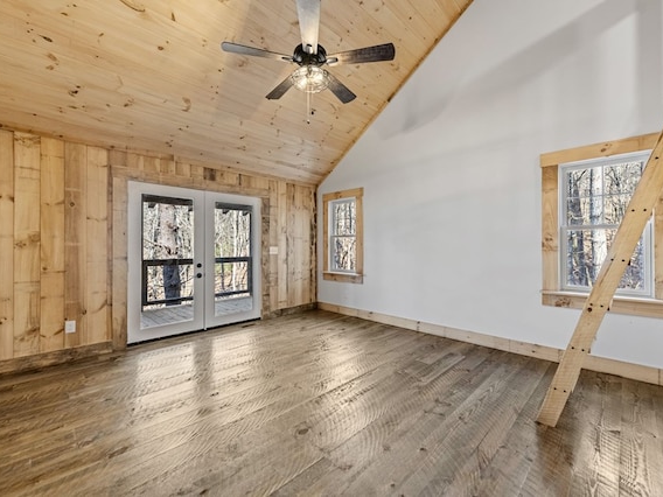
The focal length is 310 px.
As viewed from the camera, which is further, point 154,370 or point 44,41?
point 154,370

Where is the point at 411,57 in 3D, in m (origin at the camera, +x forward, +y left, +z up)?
(4.08, -1.07, 2.55)

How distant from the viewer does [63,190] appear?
11.1ft

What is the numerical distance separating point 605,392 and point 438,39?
4.34 metres

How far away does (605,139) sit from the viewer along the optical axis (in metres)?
3.04

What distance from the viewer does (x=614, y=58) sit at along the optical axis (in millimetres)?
2962

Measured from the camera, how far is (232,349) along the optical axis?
12.3ft

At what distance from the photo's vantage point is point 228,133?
404 centimetres

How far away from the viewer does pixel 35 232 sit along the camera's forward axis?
3.24m

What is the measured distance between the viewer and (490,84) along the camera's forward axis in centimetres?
373

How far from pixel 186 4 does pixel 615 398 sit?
4843 millimetres

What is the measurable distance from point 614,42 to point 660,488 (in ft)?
12.0

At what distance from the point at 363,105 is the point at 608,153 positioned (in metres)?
2.94

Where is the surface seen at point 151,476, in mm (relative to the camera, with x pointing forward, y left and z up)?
(1677, 990, -1254)

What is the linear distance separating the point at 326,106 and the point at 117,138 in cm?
260

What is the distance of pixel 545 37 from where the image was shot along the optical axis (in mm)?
3310

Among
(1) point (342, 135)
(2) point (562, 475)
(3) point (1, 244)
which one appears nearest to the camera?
(2) point (562, 475)

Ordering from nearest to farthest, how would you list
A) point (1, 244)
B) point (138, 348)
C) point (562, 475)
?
point (562, 475)
point (1, 244)
point (138, 348)

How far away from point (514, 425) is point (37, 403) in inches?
146

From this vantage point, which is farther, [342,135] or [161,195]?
[342,135]

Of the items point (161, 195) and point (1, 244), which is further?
point (161, 195)

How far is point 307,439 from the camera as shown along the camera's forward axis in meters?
2.01

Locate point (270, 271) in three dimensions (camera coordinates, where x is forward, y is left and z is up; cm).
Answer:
(537, 107, -40)
